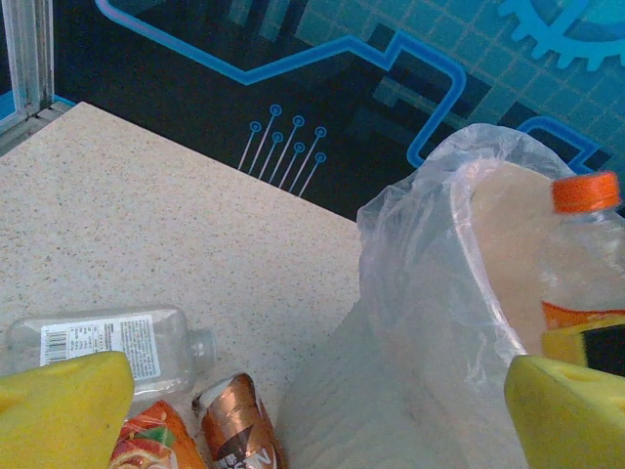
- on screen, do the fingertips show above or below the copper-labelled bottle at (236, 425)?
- The fingertips appear above the copper-labelled bottle at (236, 425) in the picture.
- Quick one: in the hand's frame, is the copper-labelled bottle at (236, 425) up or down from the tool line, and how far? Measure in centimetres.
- Shift 21 cm down.
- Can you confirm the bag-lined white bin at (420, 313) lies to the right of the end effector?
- Yes
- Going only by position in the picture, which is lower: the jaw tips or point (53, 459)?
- Point (53, 459) is lower in the picture.
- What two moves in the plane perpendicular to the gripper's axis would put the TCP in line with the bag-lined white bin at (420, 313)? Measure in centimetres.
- It's 5 cm right and 4 cm down in the gripper's frame.
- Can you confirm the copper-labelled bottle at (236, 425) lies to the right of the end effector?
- No
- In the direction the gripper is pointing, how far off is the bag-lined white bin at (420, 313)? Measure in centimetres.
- Approximately 8 cm.
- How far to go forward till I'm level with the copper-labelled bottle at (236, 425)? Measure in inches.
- Close to 5 in.
